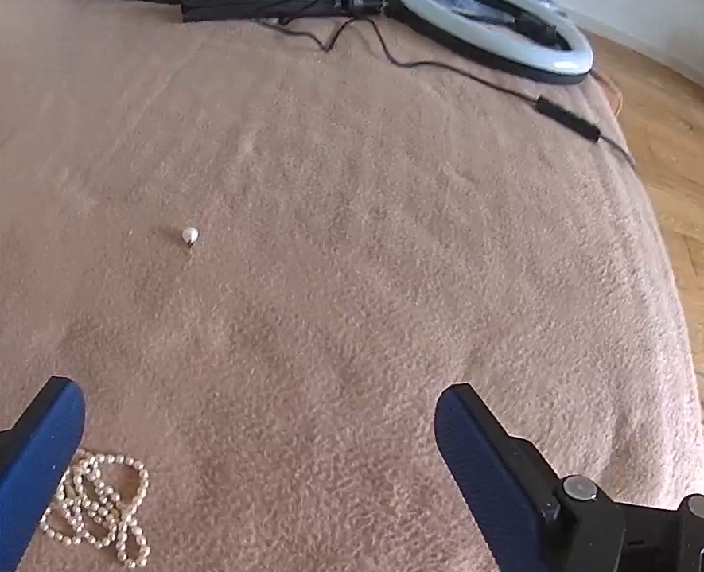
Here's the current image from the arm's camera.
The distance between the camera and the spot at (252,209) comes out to 0.288 m.
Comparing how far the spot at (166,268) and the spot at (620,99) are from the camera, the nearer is the spot at (166,268).
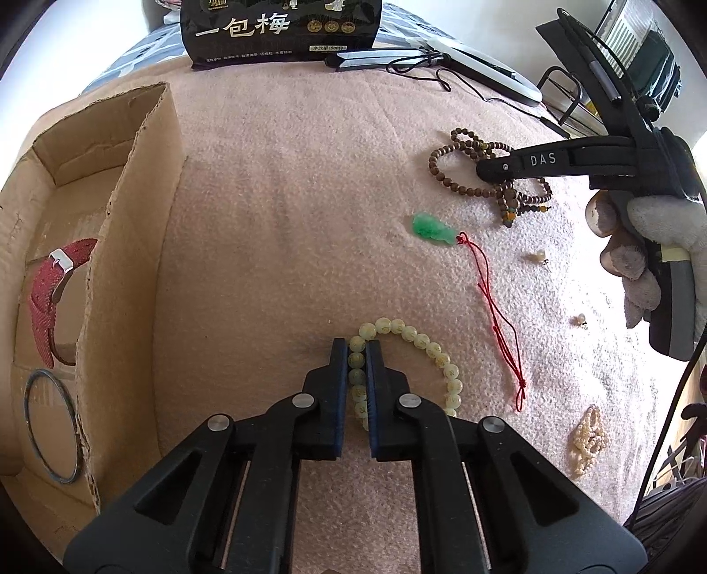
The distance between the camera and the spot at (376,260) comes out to 0.146 m.
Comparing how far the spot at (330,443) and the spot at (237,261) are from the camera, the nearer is the spot at (330,443).
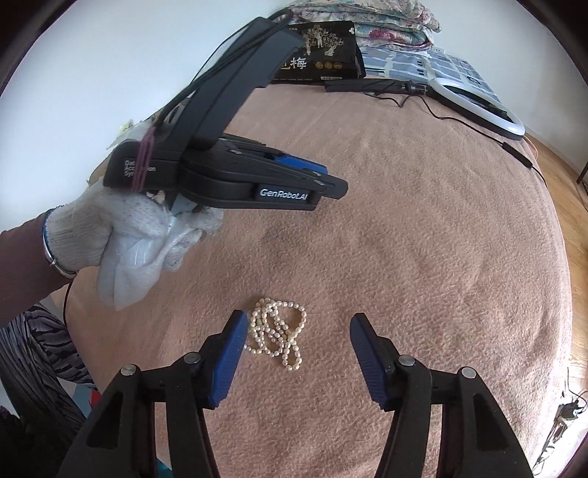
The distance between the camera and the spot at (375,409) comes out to 0.127 m.
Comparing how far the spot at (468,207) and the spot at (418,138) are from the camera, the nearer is the spot at (468,207).
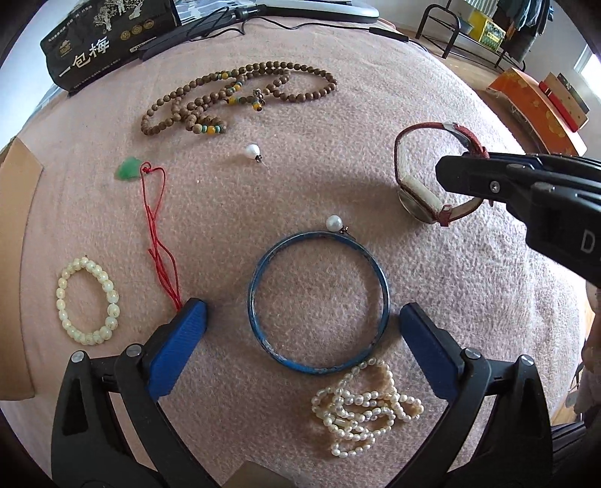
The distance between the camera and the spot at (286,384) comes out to 0.091 m.
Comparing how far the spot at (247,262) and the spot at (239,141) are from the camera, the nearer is the spot at (247,262).
